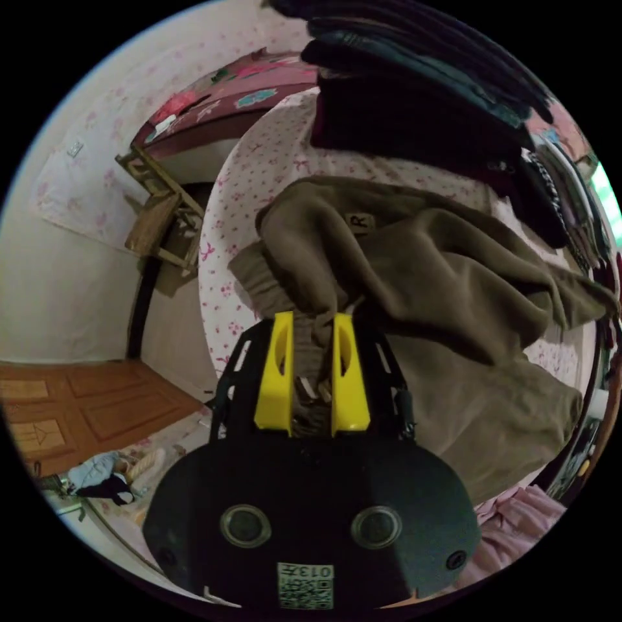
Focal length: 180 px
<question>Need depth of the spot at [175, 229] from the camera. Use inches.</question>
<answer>Around 57.9in.</answer>
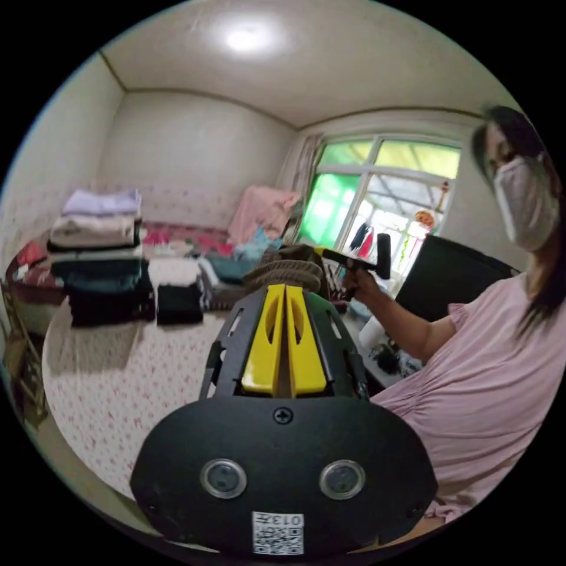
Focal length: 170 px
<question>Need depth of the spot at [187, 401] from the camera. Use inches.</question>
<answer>Around 15.4in.</answer>
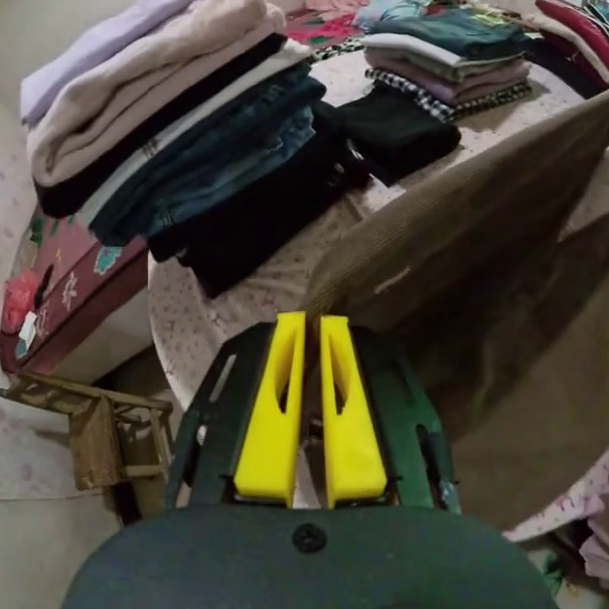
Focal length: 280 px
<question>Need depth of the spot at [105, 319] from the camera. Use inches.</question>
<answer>Around 49.5in.</answer>
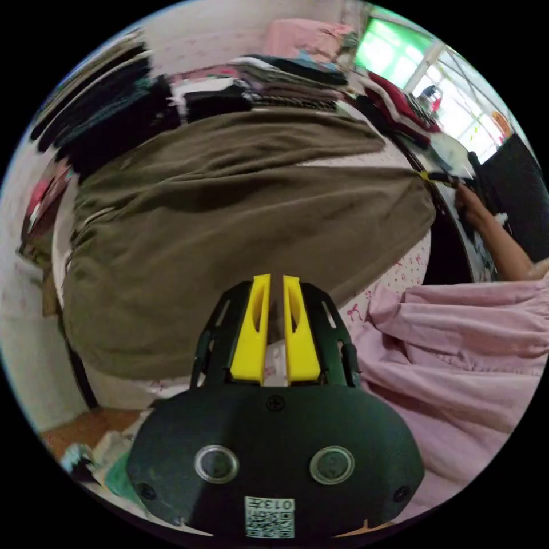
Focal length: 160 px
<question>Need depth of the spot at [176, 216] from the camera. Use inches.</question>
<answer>Around 9.6in.</answer>
